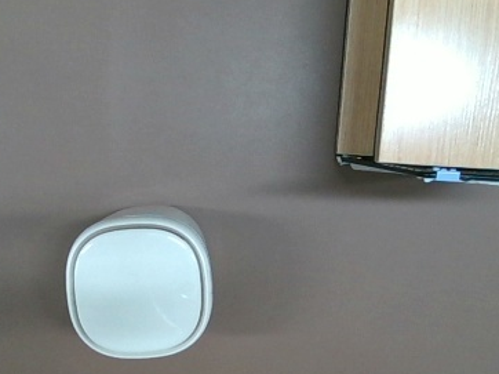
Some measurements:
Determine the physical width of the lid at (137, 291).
I'd say 11.9 cm.

